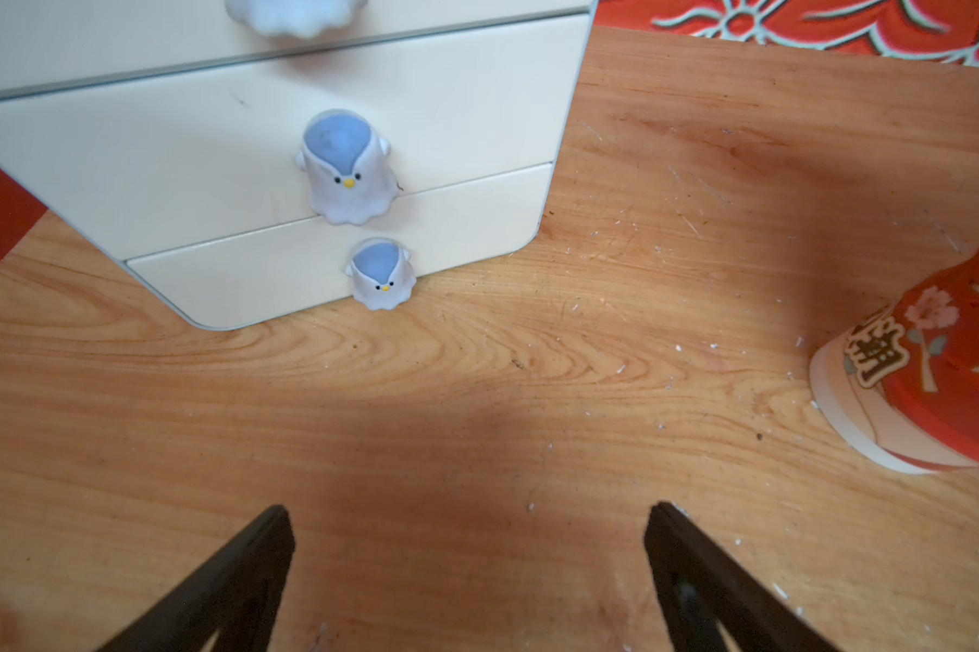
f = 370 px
[request] how do i move the hand so it points straight at the pale blue drawer box near (277,169), left/right and up/down
Report lengths in cm. Tell me briefly.
[reply] Slide 6.2 centimetres left and 7.4 centimetres up.
[request] What advance is still needed to bring the fingertips level with the pale blue drawer box near (277,169) (cm)? Tell me briefly.
[reply] About 6.4 centimetres, forward only.
